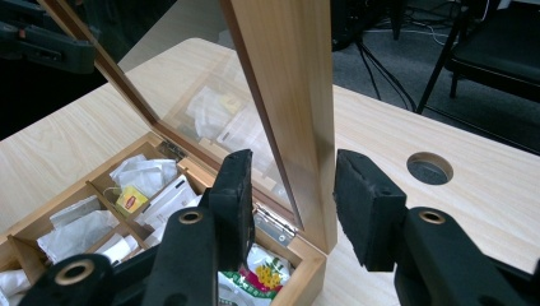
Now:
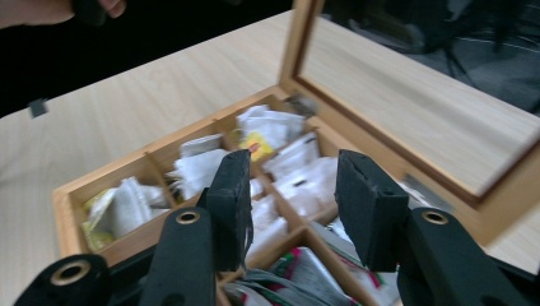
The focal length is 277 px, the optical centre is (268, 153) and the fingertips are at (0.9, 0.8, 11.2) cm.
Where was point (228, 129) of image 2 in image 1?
[102, 189]
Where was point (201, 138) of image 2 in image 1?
[73, 205]
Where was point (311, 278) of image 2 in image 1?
out of view
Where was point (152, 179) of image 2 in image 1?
[17, 263]
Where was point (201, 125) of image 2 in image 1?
[74, 190]
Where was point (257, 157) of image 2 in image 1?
[133, 211]
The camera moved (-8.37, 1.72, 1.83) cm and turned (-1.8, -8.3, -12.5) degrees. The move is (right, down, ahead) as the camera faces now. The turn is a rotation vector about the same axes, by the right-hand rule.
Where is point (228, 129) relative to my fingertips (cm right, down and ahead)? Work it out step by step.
In image 1: (102, 189)
Lens distortion: small
With the camera's turn undone = (102, 189) rotated by (1.8, 8.3, 12.5) degrees = (150, 148)
Shift in x = 150 - 228 = -78 px
Pixels from centre = 150 - 268 = -118 px
Depth = (focal length * move right - pixels from centre * move ahead) / shift = (277 * (-8.37) - (-118) * 1.83) / (-78) = (-2318.49 - (-215.94)) / (-78) = -2102.55 / (-78) = 27.0 cm
Right of the camera = (x - centre x) * depth / focal length = (228 - 268) * 27.0 / 277 = -3.9 cm
Down from the camera = (y - centre y) * depth / focal length = (129 - 153) * 27.0 / 277 = -2.3 cm
From the fingertips = (right, down, depth) - fingertips = (-3.9, -2.3, 27.0) - (0.9, 0.8, 11.2) = (-4.8, -3.1, 15.8) cm
Between the fingers? no
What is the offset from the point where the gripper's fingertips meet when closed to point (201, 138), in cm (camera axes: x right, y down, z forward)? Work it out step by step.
In image 1: (73, 205)
Lens distortion: small
With the camera's turn undone = (73, 205) rotated by (1.8, 8.3, 12.5) degrees = (123, 157)
Shift in x = 123 - 201 = -78 px
Pixels from centre = 123 - 268 = -145 px
Depth = (focal length * move right - pixels from centre * move ahead) / shift = (277 * (-8.37) - (-145) * 1.83) / (-78) = (-2318.49 - (-265.35)) / (-78) = -2053.14 / (-78) = 26.3 cm
Right of the camera = (x - centre x) * depth / focal length = (201 - 268) * 26.3 / 277 = -6.4 cm
Down from the camera = (y - centre y) * depth / focal length = (138 - 153) * 26.3 / 277 = -1.4 cm
From the fingertips = (right, down, depth) - fingertips = (-6.4, -1.4, 26.3) - (0.9, 0.8, 11.2) = (-7.3, -2.2, 15.1) cm
Between the fingers? no
